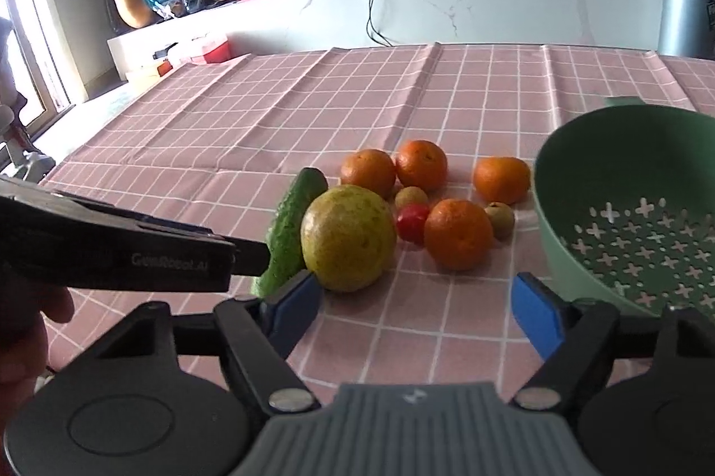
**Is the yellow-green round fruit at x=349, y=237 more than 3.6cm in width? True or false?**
true

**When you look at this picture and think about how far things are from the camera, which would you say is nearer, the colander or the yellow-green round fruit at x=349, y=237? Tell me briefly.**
The yellow-green round fruit is nearer the lens.

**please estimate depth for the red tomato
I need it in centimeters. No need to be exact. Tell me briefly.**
The red tomato sits about 30cm away.

